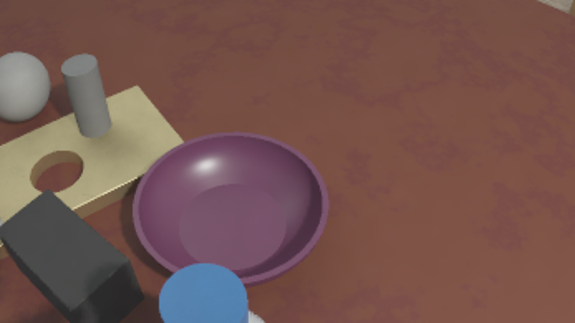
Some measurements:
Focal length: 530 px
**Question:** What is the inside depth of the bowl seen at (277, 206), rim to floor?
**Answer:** ~2.9cm

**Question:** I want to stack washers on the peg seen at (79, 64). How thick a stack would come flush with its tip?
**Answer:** ~6.8cm

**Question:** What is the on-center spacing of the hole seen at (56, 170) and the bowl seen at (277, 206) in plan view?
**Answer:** ~15.8cm

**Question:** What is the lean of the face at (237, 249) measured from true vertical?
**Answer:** ~90 degrees

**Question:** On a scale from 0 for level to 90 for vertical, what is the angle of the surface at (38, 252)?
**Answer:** ~0 degrees

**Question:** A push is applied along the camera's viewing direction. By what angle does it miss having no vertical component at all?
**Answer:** ~46 degrees

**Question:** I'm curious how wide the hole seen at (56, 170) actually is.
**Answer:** ~4.9cm

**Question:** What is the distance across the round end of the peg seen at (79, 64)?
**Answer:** ~3.1cm

